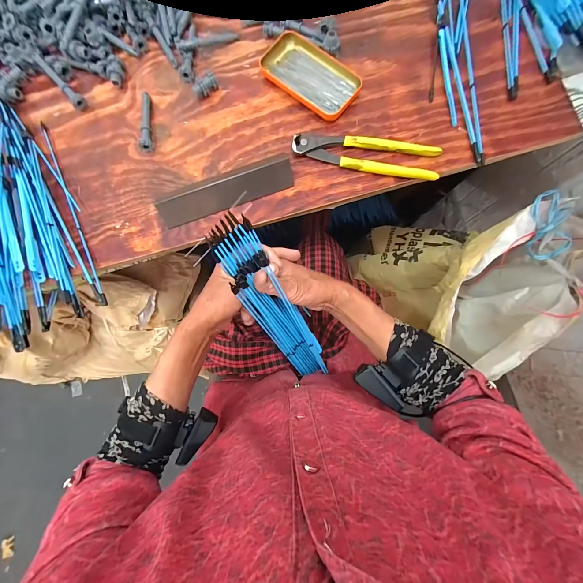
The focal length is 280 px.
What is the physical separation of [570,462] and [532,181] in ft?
2.90

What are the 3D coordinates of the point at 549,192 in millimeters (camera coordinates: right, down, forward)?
(448, -172, 483)

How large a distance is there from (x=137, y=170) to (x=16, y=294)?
246mm

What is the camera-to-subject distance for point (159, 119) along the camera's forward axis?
0.43m

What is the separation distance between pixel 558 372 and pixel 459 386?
31.31 inches

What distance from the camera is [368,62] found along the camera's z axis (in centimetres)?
42.7

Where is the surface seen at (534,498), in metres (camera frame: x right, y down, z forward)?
(0.175, 0.149, 0.200)

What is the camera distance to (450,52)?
1.348 ft

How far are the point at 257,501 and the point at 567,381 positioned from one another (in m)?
1.03

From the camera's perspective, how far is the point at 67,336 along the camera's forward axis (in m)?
0.74

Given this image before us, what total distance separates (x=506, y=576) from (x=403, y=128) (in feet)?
1.54

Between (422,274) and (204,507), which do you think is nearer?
(204,507)

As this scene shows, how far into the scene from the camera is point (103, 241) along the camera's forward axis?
0.41 meters

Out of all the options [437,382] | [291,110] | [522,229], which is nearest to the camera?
[437,382]

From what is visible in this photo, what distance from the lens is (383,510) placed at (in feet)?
0.60

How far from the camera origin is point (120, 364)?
912 millimetres

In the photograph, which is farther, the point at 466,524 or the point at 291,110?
the point at 291,110

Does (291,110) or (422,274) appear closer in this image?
(291,110)

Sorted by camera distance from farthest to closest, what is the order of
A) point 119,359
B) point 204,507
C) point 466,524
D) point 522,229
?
point 119,359 > point 522,229 > point 204,507 > point 466,524

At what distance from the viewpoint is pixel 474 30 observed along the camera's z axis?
434 millimetres

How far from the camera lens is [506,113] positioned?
400 millimetres

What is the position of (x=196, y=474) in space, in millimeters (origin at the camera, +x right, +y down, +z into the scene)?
(-86, 166, 251)

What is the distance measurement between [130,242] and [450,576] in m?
0.47
